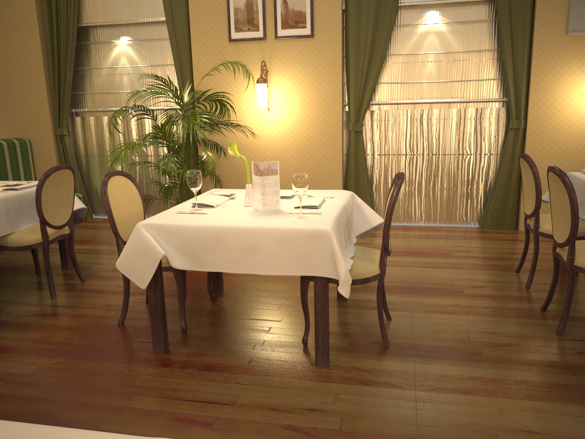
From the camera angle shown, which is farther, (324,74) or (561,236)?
(324,74)

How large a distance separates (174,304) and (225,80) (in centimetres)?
294

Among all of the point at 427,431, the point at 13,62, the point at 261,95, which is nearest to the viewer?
the point at 427,431

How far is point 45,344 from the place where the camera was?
297 cm

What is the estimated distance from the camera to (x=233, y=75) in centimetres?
552

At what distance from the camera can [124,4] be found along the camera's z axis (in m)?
5.74

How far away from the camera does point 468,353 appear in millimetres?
2734

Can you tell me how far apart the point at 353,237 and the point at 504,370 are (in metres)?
1.13

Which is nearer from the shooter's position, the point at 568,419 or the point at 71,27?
the point at 568,419

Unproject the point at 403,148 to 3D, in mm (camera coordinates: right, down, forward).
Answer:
(1201, -773, 5506)

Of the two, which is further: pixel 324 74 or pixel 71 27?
pixel 71 27

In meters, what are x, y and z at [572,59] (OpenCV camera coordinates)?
(2.66, -1.52, 4.82)

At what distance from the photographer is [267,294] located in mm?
3671

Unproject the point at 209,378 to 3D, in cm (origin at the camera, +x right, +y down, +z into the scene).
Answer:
(-42, 80, 255)

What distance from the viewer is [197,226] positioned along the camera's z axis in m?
2.56

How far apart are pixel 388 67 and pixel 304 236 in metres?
3.54

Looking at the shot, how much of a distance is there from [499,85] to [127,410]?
4667mm

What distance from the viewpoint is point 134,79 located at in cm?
602

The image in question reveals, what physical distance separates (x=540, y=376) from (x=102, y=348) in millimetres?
2342

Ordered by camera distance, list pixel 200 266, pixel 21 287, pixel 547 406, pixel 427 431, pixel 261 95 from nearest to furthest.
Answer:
pixel 427 431 → pixel 547 406 → pixel 200 266 → pixel 21 287 → pixel 261 95

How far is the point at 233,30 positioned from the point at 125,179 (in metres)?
2.79

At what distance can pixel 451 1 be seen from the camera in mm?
5024

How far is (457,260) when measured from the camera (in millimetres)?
4321
